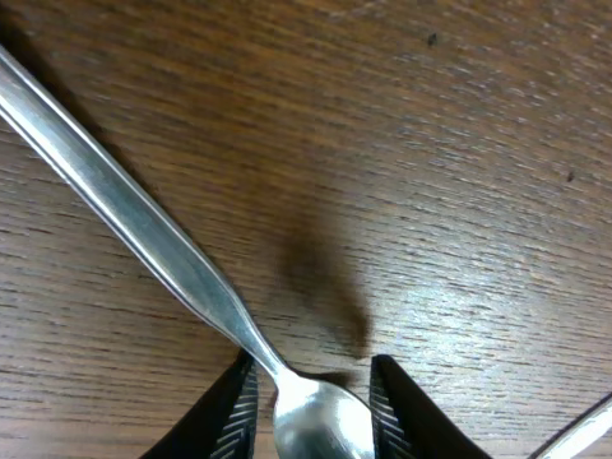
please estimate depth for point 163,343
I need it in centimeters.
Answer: 9.0
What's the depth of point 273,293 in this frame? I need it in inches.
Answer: 3.4
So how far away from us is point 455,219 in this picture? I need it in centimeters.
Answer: 8.5
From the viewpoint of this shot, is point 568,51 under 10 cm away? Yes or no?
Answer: Yes
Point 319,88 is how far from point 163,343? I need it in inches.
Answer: 2.5
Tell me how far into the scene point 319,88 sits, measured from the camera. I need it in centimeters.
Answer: 6.9
